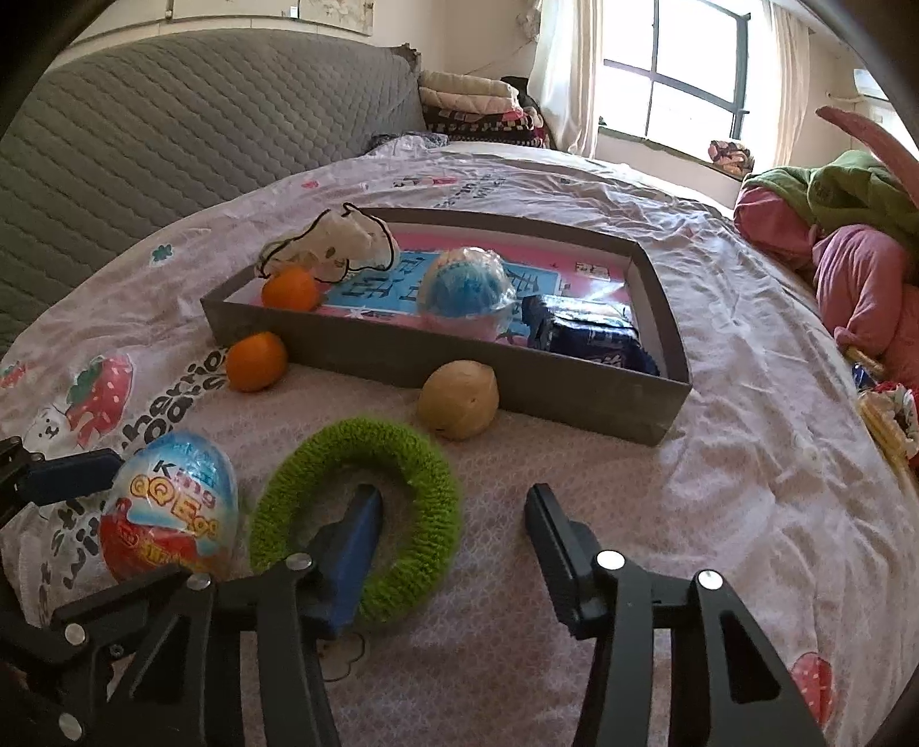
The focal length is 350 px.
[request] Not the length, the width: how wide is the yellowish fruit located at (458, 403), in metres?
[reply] The physical width of the yellowish fruit located at (458, 403) comes out to 0.031 m.
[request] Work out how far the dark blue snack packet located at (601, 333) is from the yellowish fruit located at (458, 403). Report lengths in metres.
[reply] Between the dark blue snack packet located at (601, 333) and the yellowish fruit located at (458, 403), the distance is 0.077 m.
